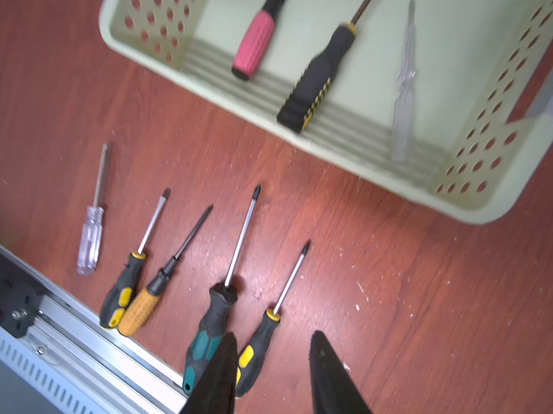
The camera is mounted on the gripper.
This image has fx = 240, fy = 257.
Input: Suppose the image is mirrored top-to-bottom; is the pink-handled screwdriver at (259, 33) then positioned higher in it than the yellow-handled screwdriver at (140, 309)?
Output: no
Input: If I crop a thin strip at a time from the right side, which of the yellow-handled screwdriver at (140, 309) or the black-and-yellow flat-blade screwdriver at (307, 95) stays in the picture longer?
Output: the yellow-handled screwdriver
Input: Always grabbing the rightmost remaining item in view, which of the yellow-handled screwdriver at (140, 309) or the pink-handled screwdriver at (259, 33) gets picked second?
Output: the yellow-handled screwdriver
